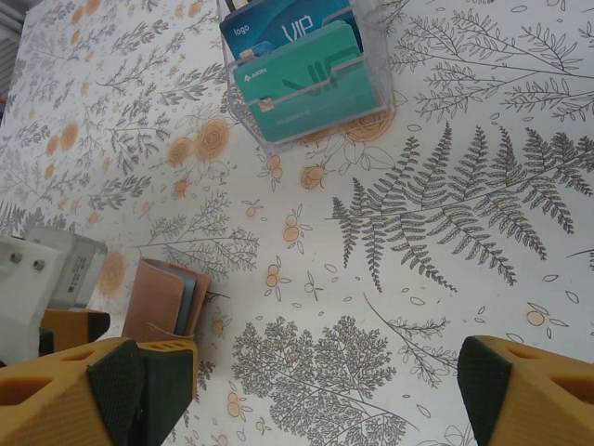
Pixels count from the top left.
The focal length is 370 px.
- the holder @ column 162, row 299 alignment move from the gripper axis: Left by 0.099 meters; down by 0.095 meters.
